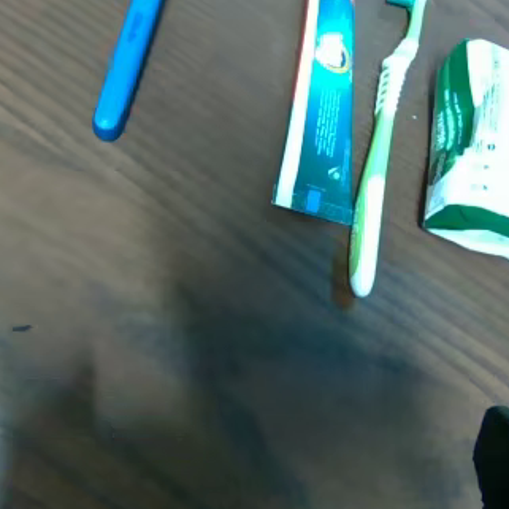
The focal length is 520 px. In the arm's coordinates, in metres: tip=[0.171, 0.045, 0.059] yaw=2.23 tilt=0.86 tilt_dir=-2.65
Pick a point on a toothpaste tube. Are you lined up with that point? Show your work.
Toothpaste tube: at (316, 183)
Spot straight below the gripper: (168, 448)
Gap right in the image ≈ 0.051 m
Gap up in the image ≈ 0.097 m
Image right, in the arm's axes = (cos(yaw), sin(yaw)) = (cos(2.23), sin(2.23)) = (-0.612, 0.790)
Image up, in the arm's axes = (-sin(yaw), cos(yaw)) = (-0.790, -0.612)
Move = gap right · image right + gap up · image up = 0.051 · (-0.612, 0.790) + 0.097 · (-0.790, -0.612) = (-0.108, -0.019) m
Goal = tip + move = (0.171, 0.045) + (-0.108, -0.019) = (0.063, 0.026) m
Length of the move = √((-0.108)² + (-0.019)²) = 0.110 m
Lined up (within 0.02 m)? 0.110 ≥ 0.02, so no
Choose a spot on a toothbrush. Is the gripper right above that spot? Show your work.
Toothbrush: at (394, 65)
Spot straight below the gripper: (168, 448)
Gap right in the image ≈ 0.092 m
Gap up in the image ≈ 0.163 m
Image right, in the arm's axes = (cos(yaw), sin(yaw)) = (cos(2.23), sin(2.23)) = (-0.612, 0.790)
Image up, in the arm's axes = (-sin(yaw), cos(yaw)) = (-0.790, -0.612)
Move = gap right · image right + gap up · image up = 0.092 · (-0.612, 0.790) + 0.163 · (-0.790, -0.612) = (-0.185, -0.027) m
Goal = tip + move = (0.171, 0.045) + (-0.185, -0.027) = (-0.014, 0.018) m
Length of the move = √((-0.185)² + (-0.027)²) = 0.187 m
Lined up (within 0.02 m)? 0.187 ≥ 0.02, so no
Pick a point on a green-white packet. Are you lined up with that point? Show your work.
Green-white packet: at (503, 179)
Spot straight below the gripper: (168, 448)
Gap right in the image ≈ 0.114 m
Gap up in the image ≈ 0.094 m
Image right, in the arm's axes = (cos(yaw), sin(yaw)) = (cos(2.23), sin(2.23)) = (-0.612, 0.790)
Image up, in the arm's axes = (-sin(yaw), cos(yaw)) = (-0.790, -0.612)
Move = gap right · image right + gap up · image up = 0.114 · (-0.612, 0.790) + 0.094 · (-0.790, -0.612) = (-0.144, 0.033) m
Goal = tip + move = (0.171, 0.045) + (-0.144, 0.033) = (0.027, 0.078) m
Length of the move = √((-0.144)² + 0.033²) = 0.148 m
Lined up (within 0.02 m)? 0.148 ≥ 0.02, so no
